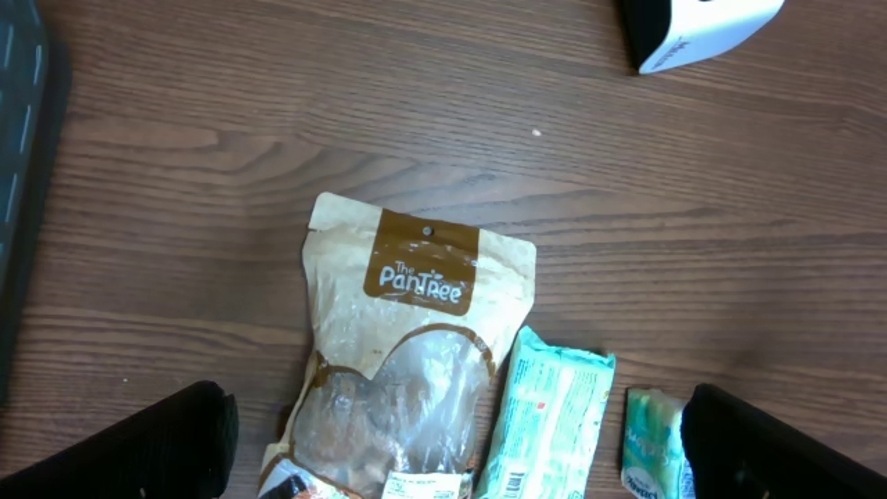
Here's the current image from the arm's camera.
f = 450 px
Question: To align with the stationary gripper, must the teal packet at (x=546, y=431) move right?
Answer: No

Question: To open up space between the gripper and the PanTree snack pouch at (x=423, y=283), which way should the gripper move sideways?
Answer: right

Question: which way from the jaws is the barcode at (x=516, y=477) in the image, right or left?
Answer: right

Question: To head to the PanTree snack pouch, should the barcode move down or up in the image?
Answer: up

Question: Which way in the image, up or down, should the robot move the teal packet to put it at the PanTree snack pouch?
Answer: up

